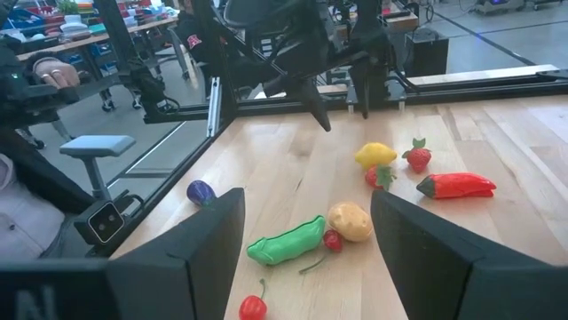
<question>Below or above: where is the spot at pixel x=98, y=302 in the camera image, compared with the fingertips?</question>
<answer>Below</answer>
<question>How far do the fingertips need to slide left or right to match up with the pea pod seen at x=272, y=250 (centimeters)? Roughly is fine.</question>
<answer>2 to the left</answer>
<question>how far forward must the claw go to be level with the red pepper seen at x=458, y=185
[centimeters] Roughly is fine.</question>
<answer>22</answer>
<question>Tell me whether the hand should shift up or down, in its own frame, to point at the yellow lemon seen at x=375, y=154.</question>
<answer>down</answer>
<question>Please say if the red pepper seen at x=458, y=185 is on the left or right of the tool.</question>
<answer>right</answer>
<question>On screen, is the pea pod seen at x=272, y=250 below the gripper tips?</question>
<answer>Yes</answer>
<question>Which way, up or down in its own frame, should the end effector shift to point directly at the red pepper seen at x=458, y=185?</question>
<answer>down</answer>
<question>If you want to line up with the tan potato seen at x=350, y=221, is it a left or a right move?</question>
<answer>right</answer>
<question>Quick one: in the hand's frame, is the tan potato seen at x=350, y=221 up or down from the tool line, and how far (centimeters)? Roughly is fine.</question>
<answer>12 down</answer>
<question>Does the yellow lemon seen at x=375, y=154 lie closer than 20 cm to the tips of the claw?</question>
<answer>No</answer>
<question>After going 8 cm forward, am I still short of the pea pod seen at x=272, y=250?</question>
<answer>Yes</answer>
